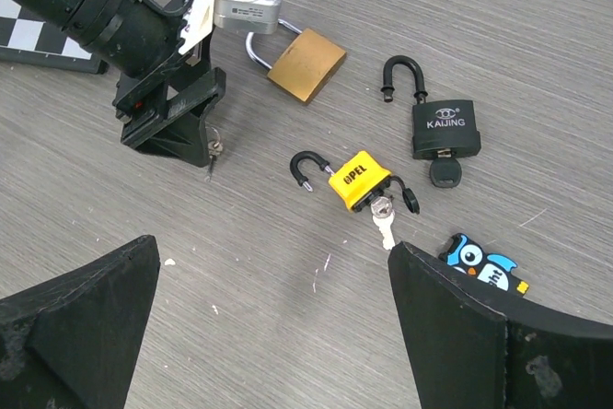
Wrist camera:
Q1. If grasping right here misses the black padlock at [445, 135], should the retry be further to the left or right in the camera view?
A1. Right

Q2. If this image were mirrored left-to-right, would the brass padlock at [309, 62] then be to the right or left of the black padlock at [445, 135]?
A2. Right

